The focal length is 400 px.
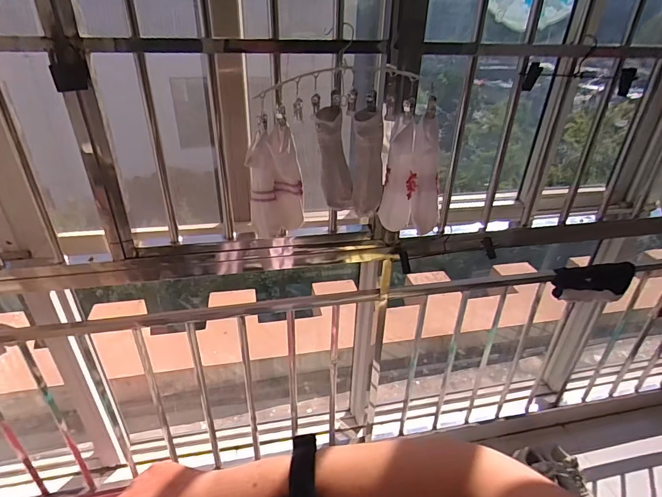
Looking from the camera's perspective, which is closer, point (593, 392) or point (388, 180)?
point (388, 180)

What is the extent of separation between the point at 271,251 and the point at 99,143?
116.8 centimetres

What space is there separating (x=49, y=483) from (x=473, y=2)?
1767 mm

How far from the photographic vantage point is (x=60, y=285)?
156.9cm

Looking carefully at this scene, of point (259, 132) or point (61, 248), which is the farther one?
point (61, 248)

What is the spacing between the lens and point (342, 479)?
0.312 meters

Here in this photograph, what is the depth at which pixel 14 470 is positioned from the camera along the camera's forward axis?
4.140 ft

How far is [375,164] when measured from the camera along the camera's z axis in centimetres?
81.9

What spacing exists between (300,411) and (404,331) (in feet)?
2.400

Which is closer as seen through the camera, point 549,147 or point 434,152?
point 434,152

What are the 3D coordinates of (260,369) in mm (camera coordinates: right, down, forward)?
(-335, 577, 1892)

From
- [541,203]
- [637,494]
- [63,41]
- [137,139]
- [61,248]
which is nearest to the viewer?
[63,41]

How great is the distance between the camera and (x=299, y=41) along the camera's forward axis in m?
0.761

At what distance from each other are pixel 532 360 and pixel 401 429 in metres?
0.835

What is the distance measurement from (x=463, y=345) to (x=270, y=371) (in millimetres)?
923

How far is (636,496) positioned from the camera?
1.436 meters

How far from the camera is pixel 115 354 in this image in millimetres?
1682

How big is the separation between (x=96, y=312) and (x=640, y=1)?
2.444 m

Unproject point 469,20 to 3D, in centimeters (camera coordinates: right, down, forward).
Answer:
(28.1, -46.2, 80.6)

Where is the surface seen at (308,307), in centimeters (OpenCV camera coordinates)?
(-11.2, 30.0, 200.4)

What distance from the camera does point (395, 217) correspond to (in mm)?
862

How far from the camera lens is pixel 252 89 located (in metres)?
0.874

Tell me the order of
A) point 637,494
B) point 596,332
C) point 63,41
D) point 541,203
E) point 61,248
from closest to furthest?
point 63,41, point 61,248, point 541,203, point 637,494, point 596,332
